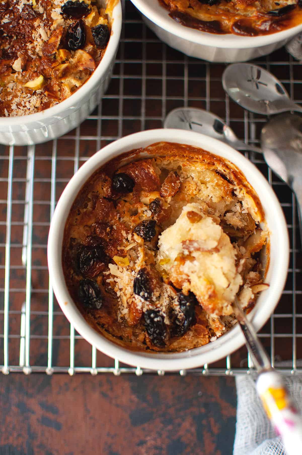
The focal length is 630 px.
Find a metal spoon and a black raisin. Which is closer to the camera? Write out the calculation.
Metal spoon: at (205, 126), depth: about 29.7 cm
Black raisin: at (184, 314), depth: about 24.3 cm
Comparison: 24.3 < 29.7
Closer to the camera: black raisin
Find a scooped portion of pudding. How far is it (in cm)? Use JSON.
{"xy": [201, 259], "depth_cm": 23.9}
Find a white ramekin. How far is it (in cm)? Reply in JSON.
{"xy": [229, 337], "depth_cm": 24.6}
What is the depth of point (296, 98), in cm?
30.5
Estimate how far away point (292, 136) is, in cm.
29.0
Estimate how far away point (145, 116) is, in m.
0.305
